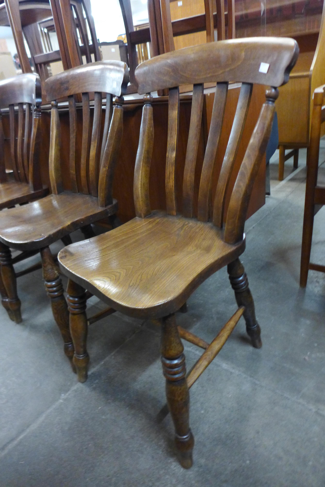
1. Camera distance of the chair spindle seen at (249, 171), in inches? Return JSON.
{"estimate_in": 39.0}
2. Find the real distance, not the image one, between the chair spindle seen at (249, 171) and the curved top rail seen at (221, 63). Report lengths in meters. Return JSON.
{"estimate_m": 0.285}
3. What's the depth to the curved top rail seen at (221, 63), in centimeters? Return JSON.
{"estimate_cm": 105.0}
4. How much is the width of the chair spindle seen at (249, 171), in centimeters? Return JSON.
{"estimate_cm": 3.9}
